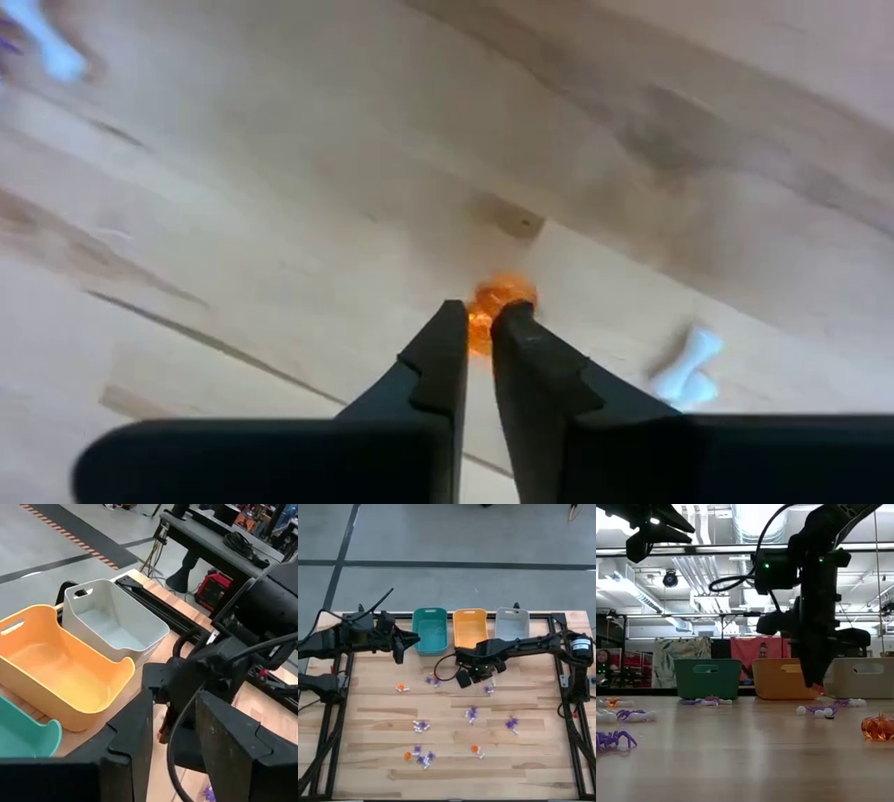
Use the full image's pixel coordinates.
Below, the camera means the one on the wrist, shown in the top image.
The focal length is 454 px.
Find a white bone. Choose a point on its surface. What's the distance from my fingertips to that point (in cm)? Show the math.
Where the fingertips would meet: at (487, 326), depth ≈ 10.9 cm
White bone: at (686, 366), depth ≈ 14.0 cm
Forward = object depth - fingertip depth = 14.0 - 10.9 = 3.1 cm
Right of the fingertips ≈ 6.5 cm
Down from the fingertips ≈ 1.8 cm
Total distance = √(forward² + right² + down²) = √(3.1² + 6.5² + 1.8²) = 7.4 cm
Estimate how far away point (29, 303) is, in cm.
15.4
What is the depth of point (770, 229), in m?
0.126
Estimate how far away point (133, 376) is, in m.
0.159
